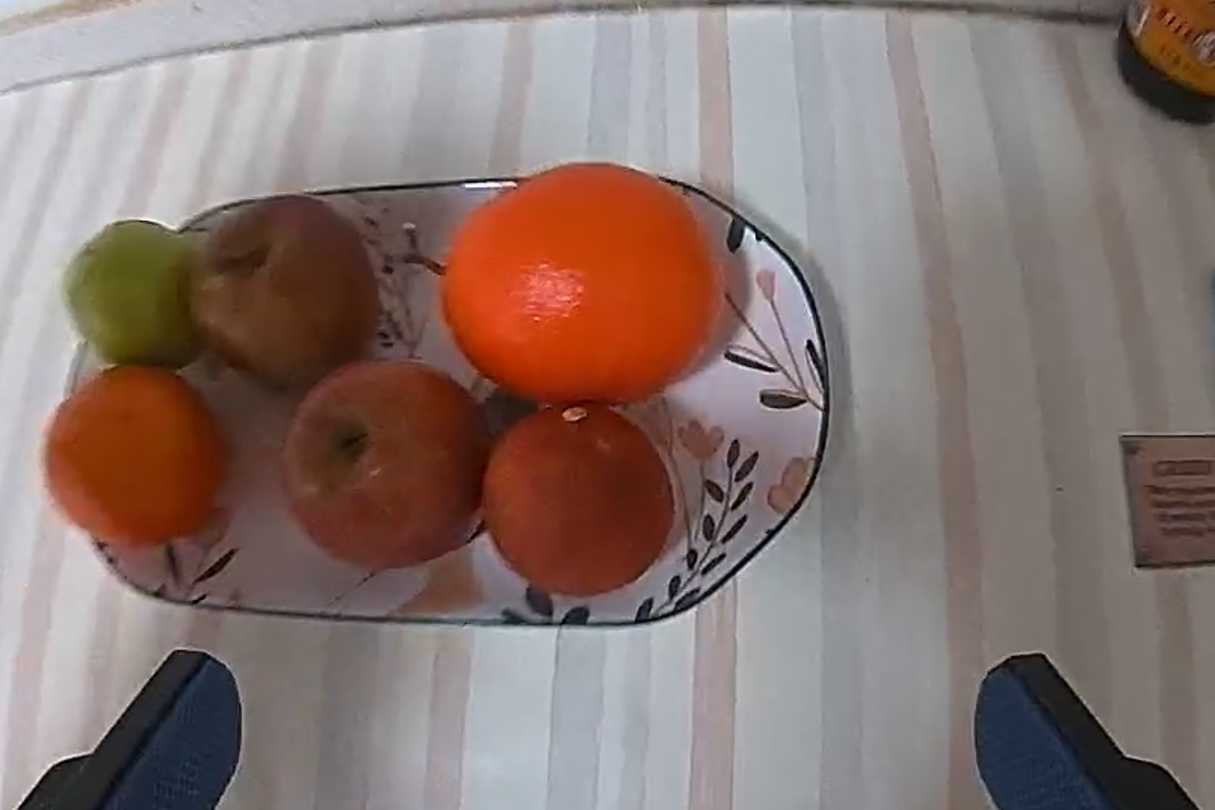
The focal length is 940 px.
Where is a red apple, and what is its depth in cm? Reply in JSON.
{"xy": [386, 463], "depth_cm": 25.2}
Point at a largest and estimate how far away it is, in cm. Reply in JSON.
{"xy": [582, 281], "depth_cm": 25.5}
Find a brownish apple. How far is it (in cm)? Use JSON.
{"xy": [287, 289], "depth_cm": 28.3}
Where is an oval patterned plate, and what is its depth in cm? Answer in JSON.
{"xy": [786, 417], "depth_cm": 29.2}
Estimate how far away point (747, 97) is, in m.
0.366
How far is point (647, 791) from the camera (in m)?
0.272
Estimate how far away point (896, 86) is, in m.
0.361
